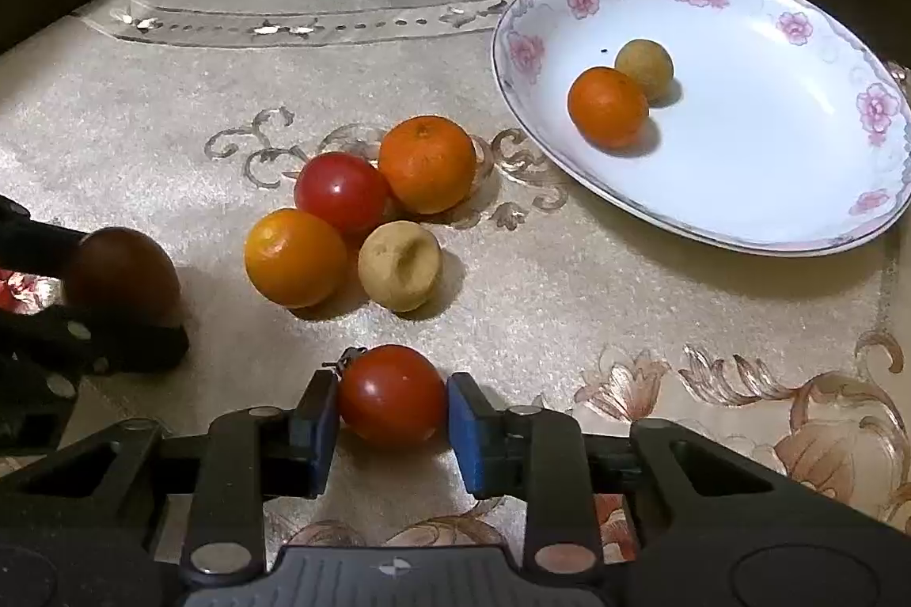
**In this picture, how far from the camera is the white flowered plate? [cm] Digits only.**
20.4

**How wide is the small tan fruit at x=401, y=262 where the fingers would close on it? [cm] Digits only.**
2.5

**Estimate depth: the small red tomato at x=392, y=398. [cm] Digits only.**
13.1

